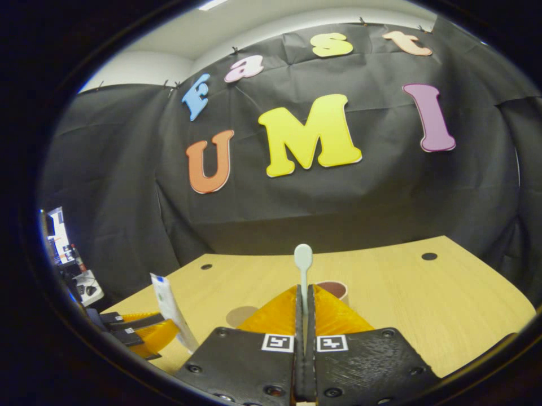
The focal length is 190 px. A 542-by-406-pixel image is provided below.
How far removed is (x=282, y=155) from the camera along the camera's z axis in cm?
67.6

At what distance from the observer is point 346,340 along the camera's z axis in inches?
2.16

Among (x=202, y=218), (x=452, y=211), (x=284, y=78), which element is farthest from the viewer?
(x=202, y=218)

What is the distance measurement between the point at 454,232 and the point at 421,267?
0.936ft

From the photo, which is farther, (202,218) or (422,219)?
(202,218)

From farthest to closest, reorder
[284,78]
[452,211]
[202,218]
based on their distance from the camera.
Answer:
[202,218] → [284,78] → [452,211]

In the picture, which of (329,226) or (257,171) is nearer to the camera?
(329,226)

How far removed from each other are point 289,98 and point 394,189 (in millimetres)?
576

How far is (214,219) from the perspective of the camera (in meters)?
0.832

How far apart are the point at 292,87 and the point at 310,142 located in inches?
12.71

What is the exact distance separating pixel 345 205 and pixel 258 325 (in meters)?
0.569

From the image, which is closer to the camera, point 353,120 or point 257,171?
point 353,120

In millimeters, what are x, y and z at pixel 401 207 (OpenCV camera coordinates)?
(437, 16, 501)

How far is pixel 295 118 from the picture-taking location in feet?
2.087

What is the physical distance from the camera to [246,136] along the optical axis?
743 millimetres

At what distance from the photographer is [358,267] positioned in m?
0.477

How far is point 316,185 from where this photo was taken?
61.9cm

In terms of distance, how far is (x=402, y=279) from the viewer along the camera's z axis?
336mm

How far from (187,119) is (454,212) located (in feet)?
4.617

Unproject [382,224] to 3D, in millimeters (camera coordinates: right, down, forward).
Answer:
(386, 86, 545)

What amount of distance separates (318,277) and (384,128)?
1.964 ft

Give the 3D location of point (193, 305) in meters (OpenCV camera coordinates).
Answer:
(-0.257, 0.344, 0.435)

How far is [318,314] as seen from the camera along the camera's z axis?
0.089 metres
